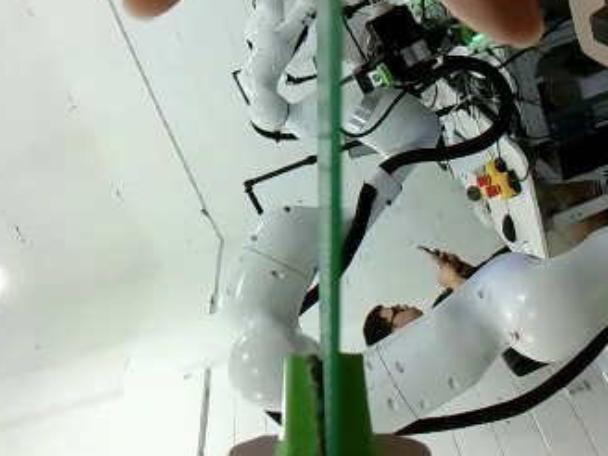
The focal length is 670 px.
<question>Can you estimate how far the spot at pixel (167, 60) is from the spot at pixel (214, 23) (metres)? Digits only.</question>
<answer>0.457</answer>
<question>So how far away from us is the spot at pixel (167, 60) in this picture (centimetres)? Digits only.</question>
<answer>482.7</answer>
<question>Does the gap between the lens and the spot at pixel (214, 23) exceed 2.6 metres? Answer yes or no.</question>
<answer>Yes.</answer>
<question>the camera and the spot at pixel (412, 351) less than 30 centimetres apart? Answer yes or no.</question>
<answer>No.</answer>
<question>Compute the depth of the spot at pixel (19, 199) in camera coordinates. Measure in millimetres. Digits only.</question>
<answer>5282</answer>
